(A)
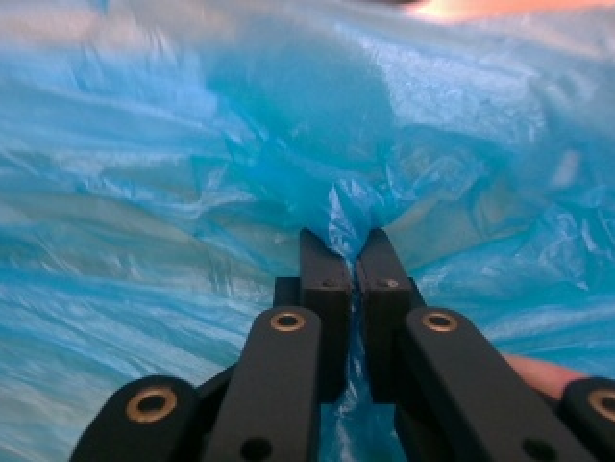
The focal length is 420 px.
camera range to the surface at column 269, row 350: 66 mm.
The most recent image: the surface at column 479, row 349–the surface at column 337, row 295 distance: 28 mm.
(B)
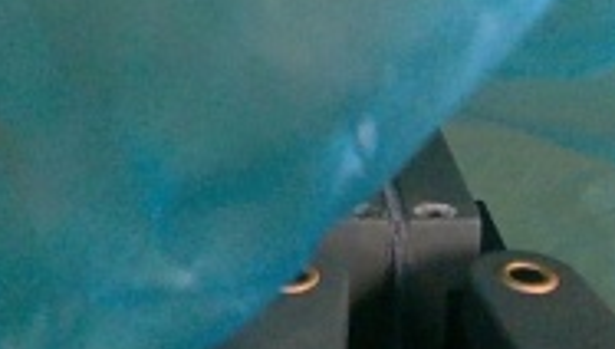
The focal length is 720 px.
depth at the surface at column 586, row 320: 67 mm.
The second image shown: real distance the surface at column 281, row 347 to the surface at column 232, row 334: 5 mm.
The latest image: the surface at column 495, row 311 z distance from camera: 68 mm.
